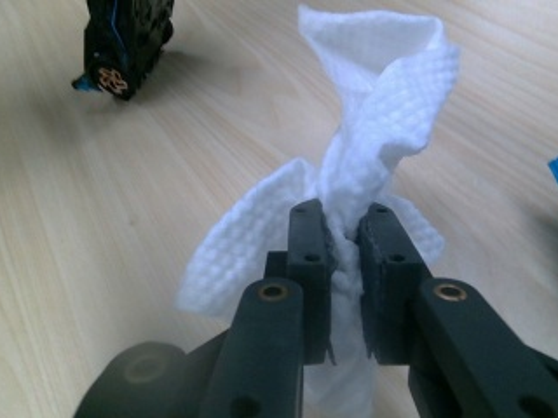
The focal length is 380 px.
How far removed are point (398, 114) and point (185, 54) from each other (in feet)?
0.690

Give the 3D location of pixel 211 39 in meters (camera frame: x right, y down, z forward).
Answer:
(-0.047, -0.119, 0.268)

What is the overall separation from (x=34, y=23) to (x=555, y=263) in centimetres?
44.5

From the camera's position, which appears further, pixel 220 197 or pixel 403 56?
pixel 220 197

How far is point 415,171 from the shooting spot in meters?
0.165

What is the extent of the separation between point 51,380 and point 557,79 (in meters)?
0.262

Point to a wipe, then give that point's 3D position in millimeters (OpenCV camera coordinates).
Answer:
[372, 105], at (25, -27, 98)

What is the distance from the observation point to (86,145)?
0.241m

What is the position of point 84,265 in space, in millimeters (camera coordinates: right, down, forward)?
(-94, 28, 190)

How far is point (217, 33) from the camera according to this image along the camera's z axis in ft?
0.884

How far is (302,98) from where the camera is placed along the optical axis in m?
0.210

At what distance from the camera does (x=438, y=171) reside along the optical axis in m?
0.162

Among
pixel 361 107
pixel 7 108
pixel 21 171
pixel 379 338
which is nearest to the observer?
pixel 379 338

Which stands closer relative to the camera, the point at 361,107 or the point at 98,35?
the point at 361,107

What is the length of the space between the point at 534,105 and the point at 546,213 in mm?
58

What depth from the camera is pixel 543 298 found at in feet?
0.407

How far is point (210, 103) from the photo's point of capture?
9.05 inches

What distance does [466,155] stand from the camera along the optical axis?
16.2 centimetres
